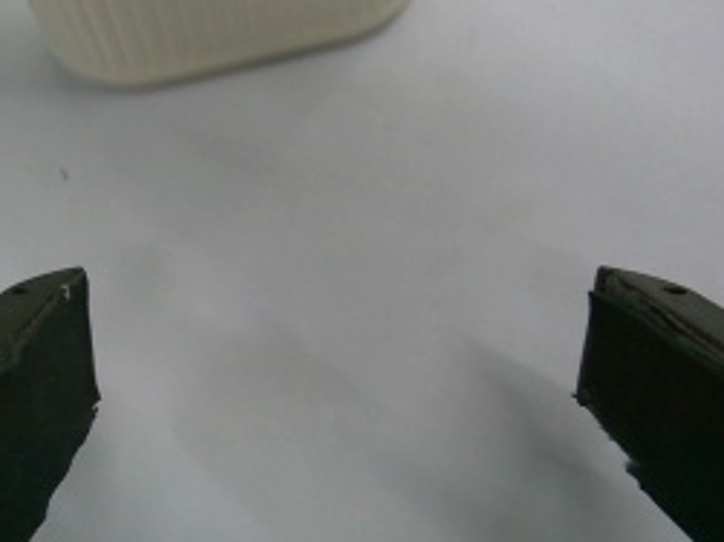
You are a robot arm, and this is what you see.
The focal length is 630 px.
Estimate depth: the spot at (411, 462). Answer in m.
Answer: 0.12
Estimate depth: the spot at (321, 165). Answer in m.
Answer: 0.14
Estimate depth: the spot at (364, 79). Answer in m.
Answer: 0.15
